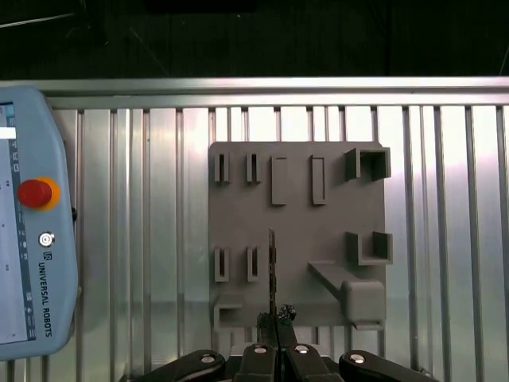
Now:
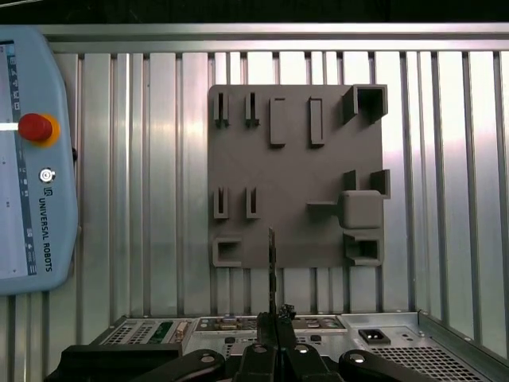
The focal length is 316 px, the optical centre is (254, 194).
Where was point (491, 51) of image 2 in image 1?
[494, 105]
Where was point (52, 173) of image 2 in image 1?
[52, 237]
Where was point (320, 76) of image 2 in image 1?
[322, 131]
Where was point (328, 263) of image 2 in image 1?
[329, 322]
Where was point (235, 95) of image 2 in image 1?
[235, 152]
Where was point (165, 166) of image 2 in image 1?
[166, 223]
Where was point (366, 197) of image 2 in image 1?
[368, 290]
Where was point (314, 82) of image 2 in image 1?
[316, 138]
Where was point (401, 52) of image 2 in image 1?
[403, 106]
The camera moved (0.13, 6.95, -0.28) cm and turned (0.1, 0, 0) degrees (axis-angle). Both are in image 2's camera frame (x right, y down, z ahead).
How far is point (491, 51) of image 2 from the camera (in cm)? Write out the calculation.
Match in image 1: (494, 105)
Lens distortion: small
Without the rotation = (494, 105) rotated by (-0.1, 0, 0) degrees = (494, 106)
Parallax in y = 106 - 51 = 55 px
Pixels from centre = 106 - 194 = -88 px
Depth = (focal length · move down - pixels from centre · move ahead) / parallax = (316 · 6.95 - (-88) · (-0.28)) / 55 = (2196.2 - 24.64) / 55 = 2171.56 / 55 = 39.5 cm
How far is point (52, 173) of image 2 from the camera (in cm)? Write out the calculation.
Match in image 1: (52, 237)
Lens distortion: small
Without the rotation = (52, 237) rotated by (-0.1, 0, 0) degrees = (52, 238)
Parallax in y = 238 - 173 = 65 px
Pixels from centre = 238 - 194 = 44 px
Depth = (focal length · move down - pixels from centre · move ahead) / parallax = (316 · 6.95 - 44 · (-0.28)) / 65 = (2196.2 - (-12.32)) / 65 = 2208.52 / 65 = 34.0 cm
